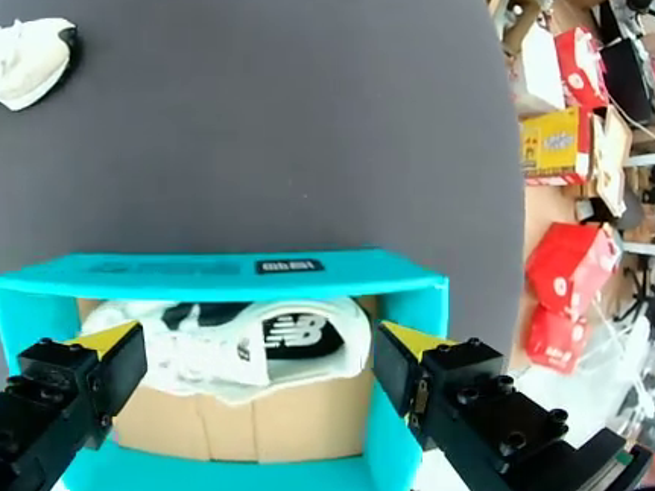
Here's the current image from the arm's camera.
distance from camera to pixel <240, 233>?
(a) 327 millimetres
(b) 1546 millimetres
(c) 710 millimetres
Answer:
(a) 327 millimetres
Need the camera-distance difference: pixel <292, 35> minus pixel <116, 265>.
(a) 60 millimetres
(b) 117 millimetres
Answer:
(a) 60 millimetres
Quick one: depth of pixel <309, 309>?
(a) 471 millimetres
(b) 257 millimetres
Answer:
(b) 257 millimetres
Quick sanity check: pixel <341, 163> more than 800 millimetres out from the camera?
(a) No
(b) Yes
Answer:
(a) No
